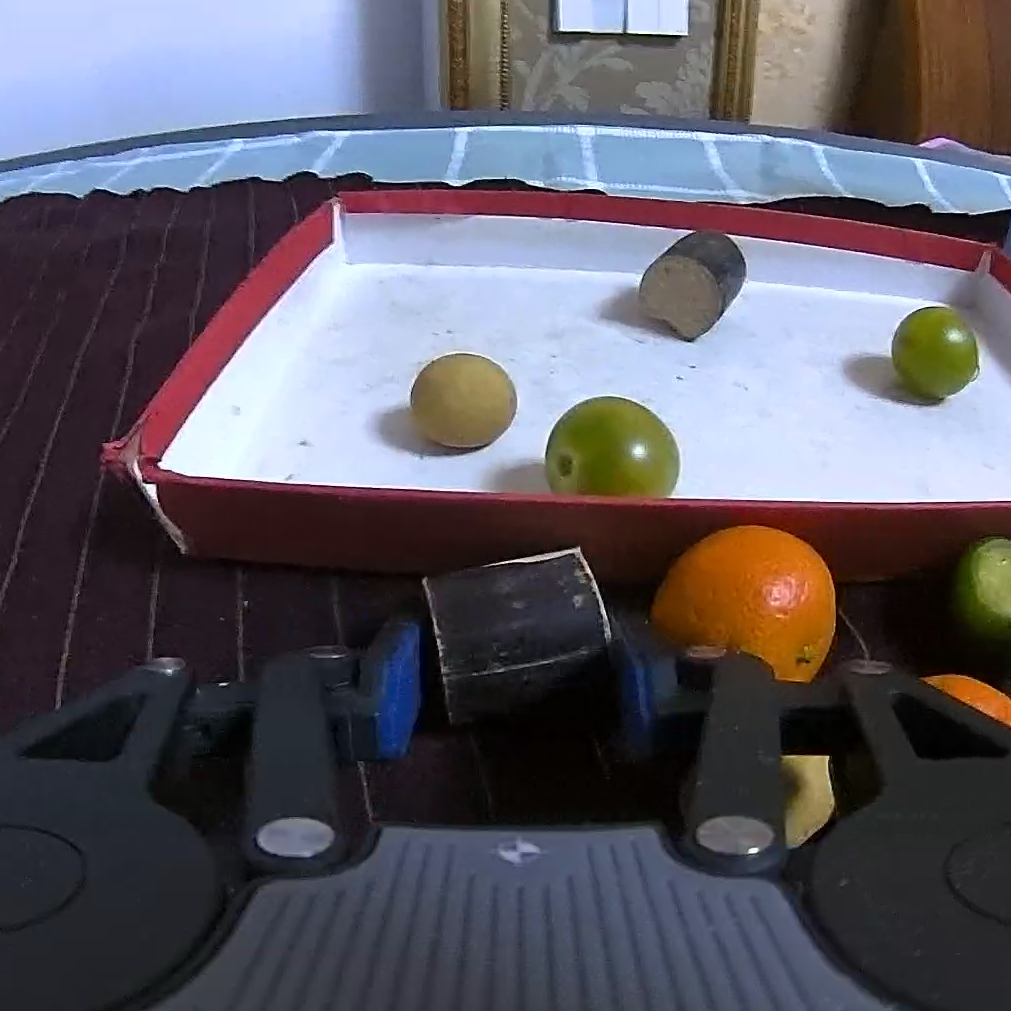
Input: Would the red tray at (685, 528) be cut away before the middle if you cropped the photo bit by bit from its right side?
Output: yes
Input: If this photo were mirrored side-to-side, on which side of centre would the red tray at (685, 528) be: left or right?
Output: left
